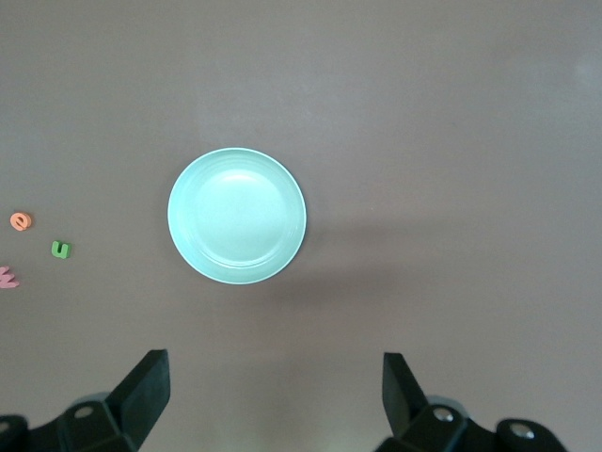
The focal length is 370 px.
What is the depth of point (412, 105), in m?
0.520
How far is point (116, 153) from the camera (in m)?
0.531
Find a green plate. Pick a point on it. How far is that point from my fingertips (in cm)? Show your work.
Where the fingertips would meet: pixel (279, 360), depth ≈ 16.4 cm
Green plate: pixel (236, 215), depth ≈ 54.2 cm
Forward = object depth - fingertip depth = 54.2 - 16.4 = 37.8 cm
Right of the fingertips ≈ -8.9 cm
Down from the fingertips ≈ -7.8 cm
Total distance = sqrt(forward^2 + right^2 + down^2) = sqrt(37.8^2 + (-8.9)^2 + (-7.8)^2) = 39.6 cm
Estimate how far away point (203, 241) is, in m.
0.546
